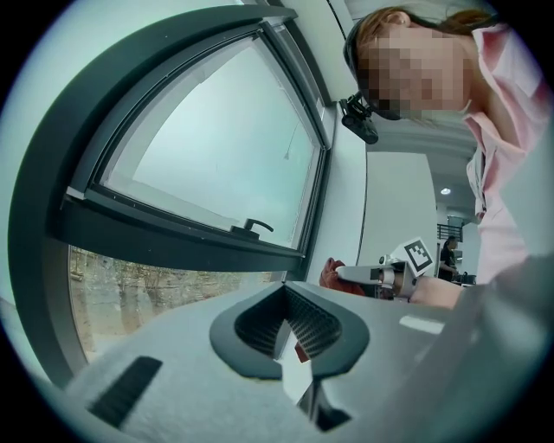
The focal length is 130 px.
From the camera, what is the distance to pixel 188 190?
0.283m

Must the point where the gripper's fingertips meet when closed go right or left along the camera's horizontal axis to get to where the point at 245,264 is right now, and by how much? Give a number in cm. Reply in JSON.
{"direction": "left", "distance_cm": 11.5}

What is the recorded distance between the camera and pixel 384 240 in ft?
1.921

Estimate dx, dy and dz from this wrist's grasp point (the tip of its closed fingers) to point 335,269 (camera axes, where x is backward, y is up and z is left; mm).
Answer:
(-115, -40, -94)

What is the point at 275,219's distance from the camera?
23.63 inches

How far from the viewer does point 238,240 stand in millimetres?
346

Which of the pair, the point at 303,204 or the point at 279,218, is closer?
the point at 279,218

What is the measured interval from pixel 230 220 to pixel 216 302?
35.0cm

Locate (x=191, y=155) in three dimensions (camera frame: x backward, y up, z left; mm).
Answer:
(-273, 162, 223)

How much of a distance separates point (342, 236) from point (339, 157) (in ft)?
1.883

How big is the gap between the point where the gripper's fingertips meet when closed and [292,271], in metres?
0.685

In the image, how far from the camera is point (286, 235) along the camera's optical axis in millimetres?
705

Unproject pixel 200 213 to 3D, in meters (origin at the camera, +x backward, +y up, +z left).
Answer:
(-0.316, 0.017, 0.213)

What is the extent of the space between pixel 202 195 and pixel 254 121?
1.103 feet

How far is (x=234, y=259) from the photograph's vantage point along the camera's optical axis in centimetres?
34.6

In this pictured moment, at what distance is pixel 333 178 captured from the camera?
0.837 metres

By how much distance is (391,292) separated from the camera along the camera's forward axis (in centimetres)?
18.8

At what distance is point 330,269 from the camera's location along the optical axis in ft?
0.749

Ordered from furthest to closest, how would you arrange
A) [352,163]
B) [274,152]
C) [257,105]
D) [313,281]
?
[352,163]
[313,281]
[274,152]
[257,105]

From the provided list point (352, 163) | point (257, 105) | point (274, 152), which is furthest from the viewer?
point (352, 163)

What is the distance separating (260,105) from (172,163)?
0.411 metres

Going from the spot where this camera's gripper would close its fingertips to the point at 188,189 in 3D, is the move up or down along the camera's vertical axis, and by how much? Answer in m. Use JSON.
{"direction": "up", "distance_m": 0.129}

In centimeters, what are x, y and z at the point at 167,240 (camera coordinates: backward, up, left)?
(-20.3, -3.9, 21.5)

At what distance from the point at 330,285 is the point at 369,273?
7.1 centimetres

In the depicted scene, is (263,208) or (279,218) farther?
(279,218)

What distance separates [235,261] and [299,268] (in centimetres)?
48.0

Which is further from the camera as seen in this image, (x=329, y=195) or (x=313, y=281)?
(x=329, y=195)
